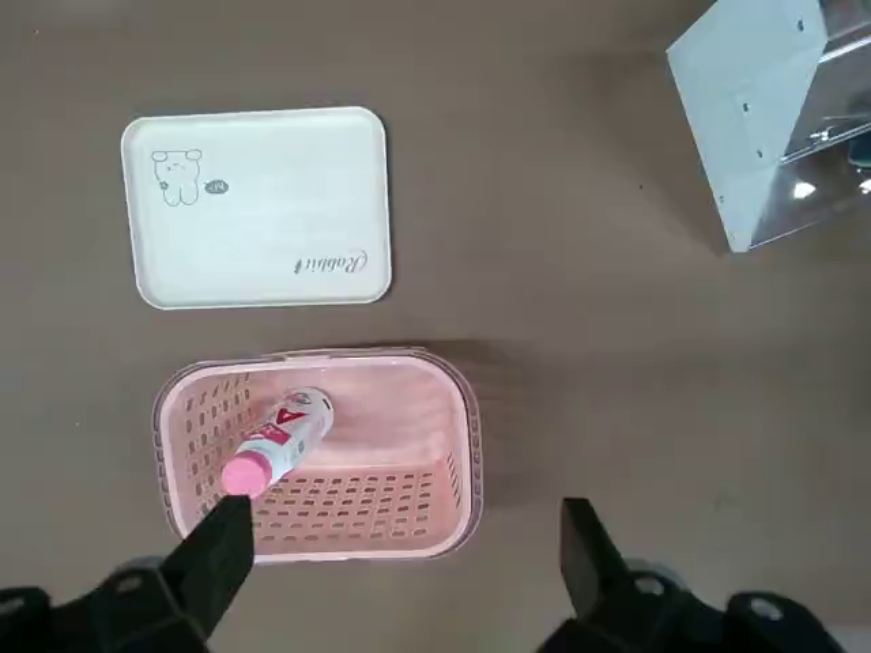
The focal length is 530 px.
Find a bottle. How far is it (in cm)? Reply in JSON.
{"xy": [274, 449], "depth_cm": 48.4}
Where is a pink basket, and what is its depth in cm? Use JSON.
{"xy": [388, 489], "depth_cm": 60.9}
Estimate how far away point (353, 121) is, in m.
0.595
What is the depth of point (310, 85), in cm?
59.5
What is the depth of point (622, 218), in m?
0.602
